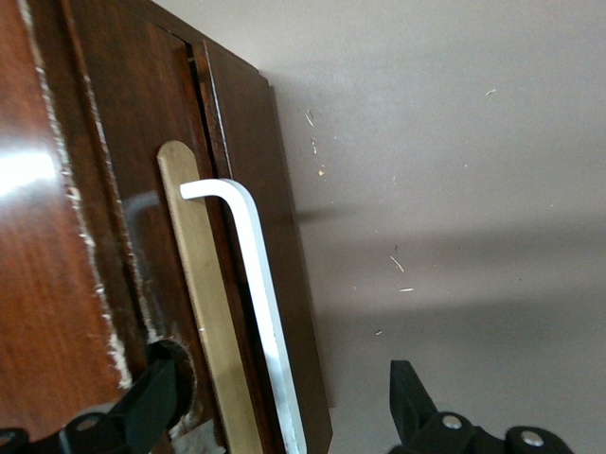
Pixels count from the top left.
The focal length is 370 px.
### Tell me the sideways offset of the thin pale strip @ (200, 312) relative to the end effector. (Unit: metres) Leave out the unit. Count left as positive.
0.039

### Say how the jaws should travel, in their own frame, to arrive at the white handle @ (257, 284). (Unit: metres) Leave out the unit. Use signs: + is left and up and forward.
(0.012, 0.037, 0.010)

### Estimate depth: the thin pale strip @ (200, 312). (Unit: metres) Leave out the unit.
0.170

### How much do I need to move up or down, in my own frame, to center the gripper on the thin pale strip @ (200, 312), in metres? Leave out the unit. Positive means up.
0.024

